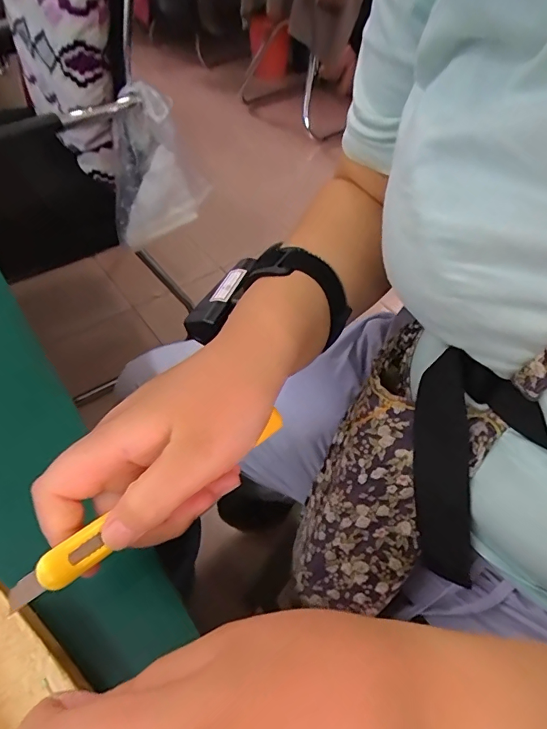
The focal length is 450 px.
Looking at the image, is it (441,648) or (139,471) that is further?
(139,471)

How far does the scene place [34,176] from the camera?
0.715 metres

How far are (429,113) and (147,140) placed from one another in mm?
645

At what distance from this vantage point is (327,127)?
1.804 m

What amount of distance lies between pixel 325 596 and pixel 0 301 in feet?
1.504

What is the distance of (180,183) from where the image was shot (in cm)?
81.0

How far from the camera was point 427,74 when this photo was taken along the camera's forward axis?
208mm

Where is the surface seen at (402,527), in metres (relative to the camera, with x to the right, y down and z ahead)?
(0.083, 0.105, 0.288)

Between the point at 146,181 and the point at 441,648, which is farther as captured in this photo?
the point at 146,181

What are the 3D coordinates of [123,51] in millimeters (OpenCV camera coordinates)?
(-220, -459, 660)

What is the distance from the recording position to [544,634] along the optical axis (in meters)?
0.269

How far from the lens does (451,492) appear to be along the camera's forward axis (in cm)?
26.6

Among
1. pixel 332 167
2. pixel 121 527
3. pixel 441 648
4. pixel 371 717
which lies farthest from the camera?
pixel 332 167

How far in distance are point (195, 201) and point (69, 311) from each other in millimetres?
578

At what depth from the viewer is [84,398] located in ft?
3.340

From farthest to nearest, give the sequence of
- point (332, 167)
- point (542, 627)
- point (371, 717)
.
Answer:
point (332, 167)
point (542, 627)
point (371, 717)

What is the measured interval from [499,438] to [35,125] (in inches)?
27.31

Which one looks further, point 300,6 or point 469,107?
point 300,6

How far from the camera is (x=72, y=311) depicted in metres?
1.259

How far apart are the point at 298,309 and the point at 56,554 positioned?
0.164 m

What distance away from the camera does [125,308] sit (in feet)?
4.024

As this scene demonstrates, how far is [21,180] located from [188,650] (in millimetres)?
747

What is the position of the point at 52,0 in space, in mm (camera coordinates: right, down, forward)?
(-295, -486, 600)
